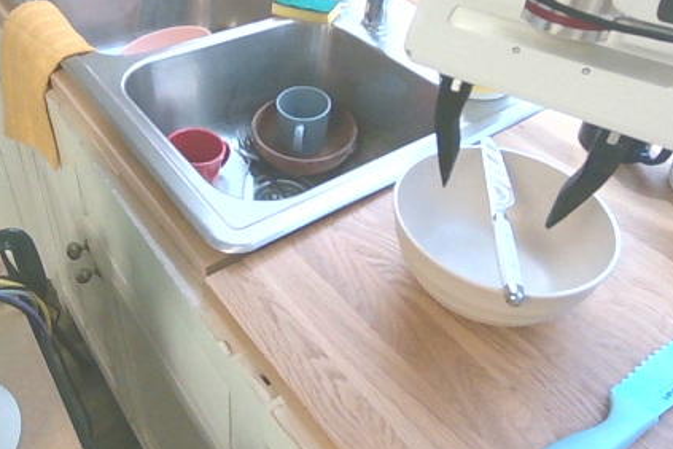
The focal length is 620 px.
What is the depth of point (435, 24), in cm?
44.0
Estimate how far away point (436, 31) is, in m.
0.442
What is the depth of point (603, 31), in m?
0.383
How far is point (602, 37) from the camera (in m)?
0.387
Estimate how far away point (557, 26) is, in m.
0.399
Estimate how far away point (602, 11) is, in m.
0.372
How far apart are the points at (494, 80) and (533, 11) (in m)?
0.058
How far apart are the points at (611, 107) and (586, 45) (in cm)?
4.4
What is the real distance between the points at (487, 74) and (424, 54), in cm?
4.7
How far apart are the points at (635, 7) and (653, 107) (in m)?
0.074
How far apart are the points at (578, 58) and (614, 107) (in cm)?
4.0
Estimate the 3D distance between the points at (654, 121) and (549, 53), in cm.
7.5
